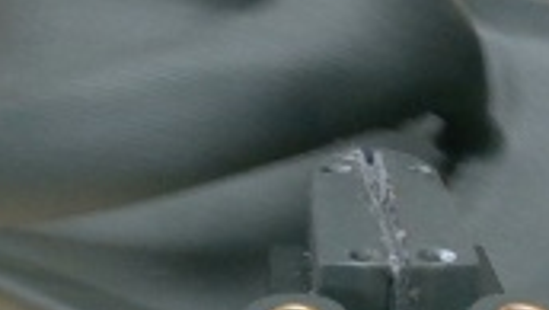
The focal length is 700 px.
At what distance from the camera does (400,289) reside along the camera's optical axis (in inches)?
3.05

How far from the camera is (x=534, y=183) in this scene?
144 mm

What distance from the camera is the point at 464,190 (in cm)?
14.7

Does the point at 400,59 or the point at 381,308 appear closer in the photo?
the point at 381,308

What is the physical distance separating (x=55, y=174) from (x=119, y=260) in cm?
4.1

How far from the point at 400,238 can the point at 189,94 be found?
0.035 meters

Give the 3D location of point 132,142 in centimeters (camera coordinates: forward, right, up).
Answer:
(10.7, -2.1, 0.2)

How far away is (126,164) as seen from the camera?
12.0cm

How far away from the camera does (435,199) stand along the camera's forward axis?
92 mm

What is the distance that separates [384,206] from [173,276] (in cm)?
7.2

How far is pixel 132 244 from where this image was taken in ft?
0.528

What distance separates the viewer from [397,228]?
0.085 metres

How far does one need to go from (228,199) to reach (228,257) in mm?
16

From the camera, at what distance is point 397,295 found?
7.8cm

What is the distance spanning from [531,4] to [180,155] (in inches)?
4.02

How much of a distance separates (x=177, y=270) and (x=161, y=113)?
6.0 cm

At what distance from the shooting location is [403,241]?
0.270 feet

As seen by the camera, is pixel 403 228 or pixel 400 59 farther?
pixel 400 59

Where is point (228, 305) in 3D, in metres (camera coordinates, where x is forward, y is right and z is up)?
(0.141, -0.009, -0.031)

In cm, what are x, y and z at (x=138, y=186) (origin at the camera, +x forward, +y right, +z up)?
(12.2, -2.3, -0.6)
